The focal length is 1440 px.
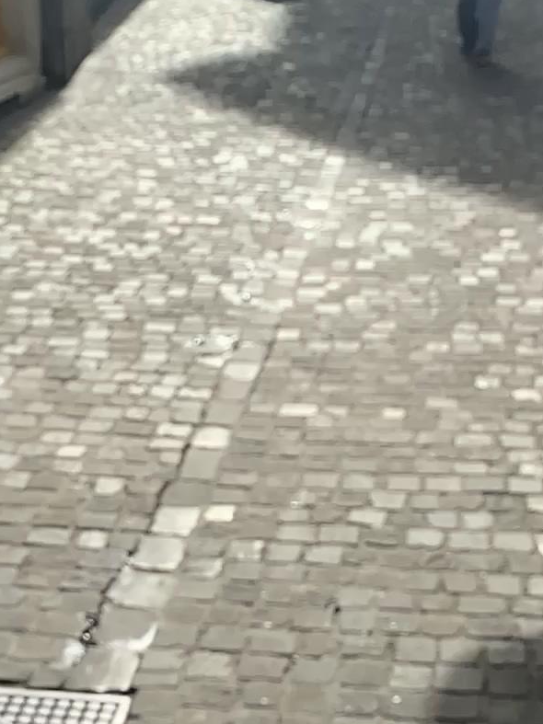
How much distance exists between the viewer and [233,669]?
2.99 m

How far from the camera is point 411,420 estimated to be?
4258mm

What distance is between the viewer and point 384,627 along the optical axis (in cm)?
314

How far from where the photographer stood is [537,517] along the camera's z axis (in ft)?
11.9

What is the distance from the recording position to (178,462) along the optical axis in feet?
13.1

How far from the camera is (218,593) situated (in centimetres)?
330
